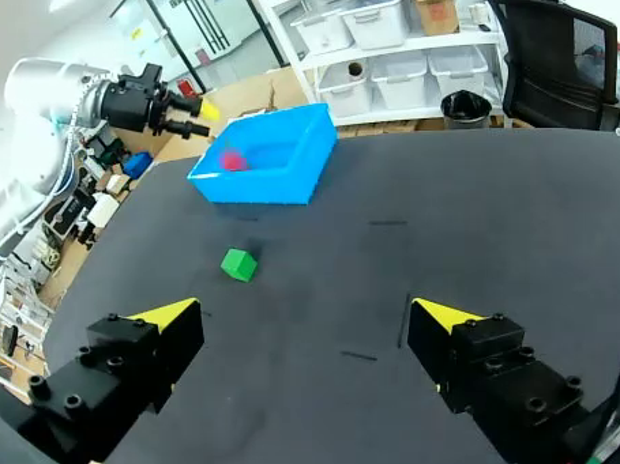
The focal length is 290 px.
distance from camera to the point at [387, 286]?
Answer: About 29.1 centimetres
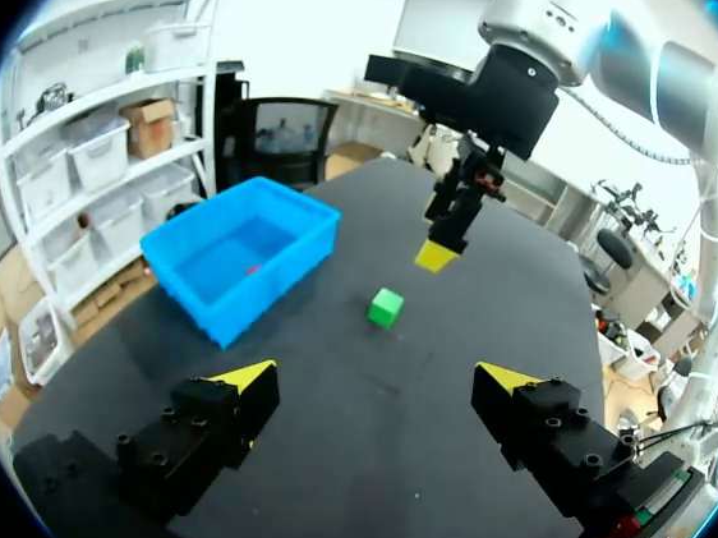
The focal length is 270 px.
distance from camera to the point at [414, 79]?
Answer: About 15.1 centimetres
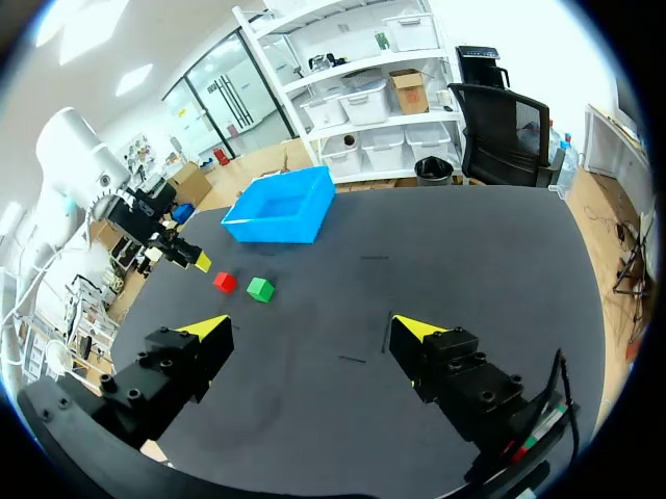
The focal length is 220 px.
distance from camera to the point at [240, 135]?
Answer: About 353.3 centimetres
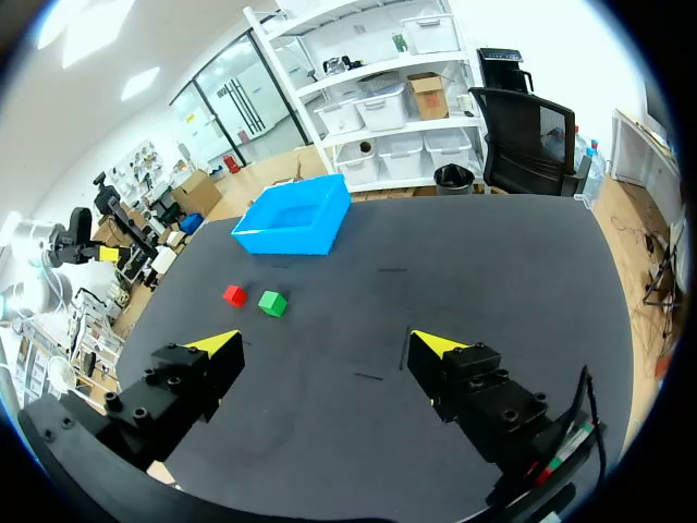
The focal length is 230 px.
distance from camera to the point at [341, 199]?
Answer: About 45.3 centimetres
